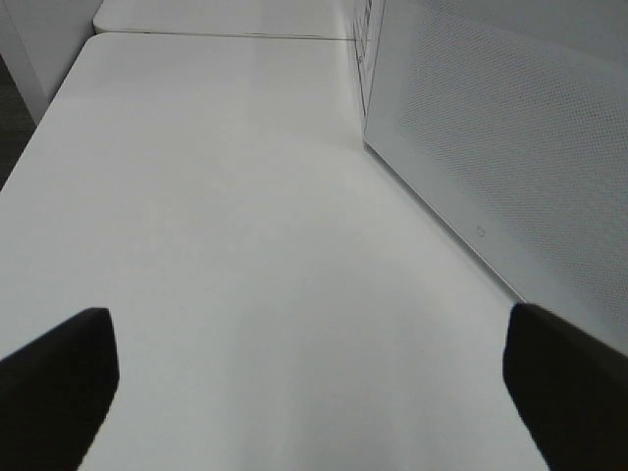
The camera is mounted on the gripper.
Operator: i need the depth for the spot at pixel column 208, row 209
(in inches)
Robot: 18.4in.
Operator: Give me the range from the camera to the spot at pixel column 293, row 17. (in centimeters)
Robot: 72.9cm.
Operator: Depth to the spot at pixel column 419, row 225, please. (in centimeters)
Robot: 46.0cm.
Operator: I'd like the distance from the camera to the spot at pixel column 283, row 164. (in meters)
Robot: 0.512m.
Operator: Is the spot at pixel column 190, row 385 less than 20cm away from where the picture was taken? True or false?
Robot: False.
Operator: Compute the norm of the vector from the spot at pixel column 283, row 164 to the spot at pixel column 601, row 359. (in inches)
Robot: 17.2in.
